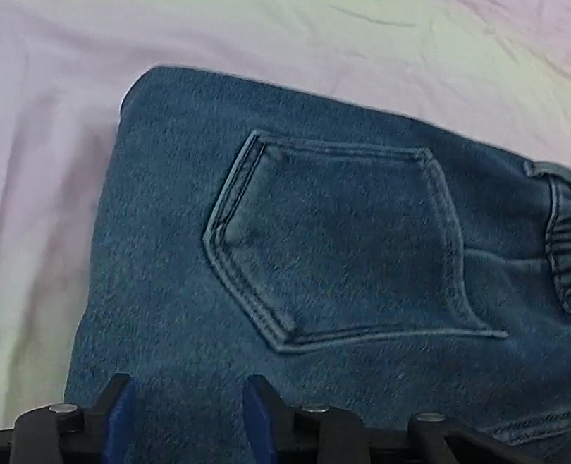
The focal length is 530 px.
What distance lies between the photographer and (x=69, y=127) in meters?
0.28

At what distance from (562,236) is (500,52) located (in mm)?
481

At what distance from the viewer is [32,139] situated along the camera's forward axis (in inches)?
10.13

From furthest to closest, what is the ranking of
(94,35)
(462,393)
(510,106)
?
(510,106) → (94,35) → (462,393)

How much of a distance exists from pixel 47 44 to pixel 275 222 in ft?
0.70

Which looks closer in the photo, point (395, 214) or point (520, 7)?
point (395, 214)

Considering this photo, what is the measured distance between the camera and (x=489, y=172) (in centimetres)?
29.8

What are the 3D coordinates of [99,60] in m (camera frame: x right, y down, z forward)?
(-0.122, -0.118, 0.323)

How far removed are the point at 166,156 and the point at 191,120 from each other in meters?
0.03

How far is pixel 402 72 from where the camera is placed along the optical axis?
0.49 meters

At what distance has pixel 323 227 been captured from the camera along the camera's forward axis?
0.24 m

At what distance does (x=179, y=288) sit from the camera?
199 mm

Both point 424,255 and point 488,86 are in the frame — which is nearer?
point 424,255

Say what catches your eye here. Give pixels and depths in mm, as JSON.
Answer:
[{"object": "jeans", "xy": [340, 276], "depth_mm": 232}]

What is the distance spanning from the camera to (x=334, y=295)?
0.23 metres

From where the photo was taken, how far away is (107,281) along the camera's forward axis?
19.5 cm

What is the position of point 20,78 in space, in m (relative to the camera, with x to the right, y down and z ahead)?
(-0.159, -0.098, 0.282)

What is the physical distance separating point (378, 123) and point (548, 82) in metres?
0.56
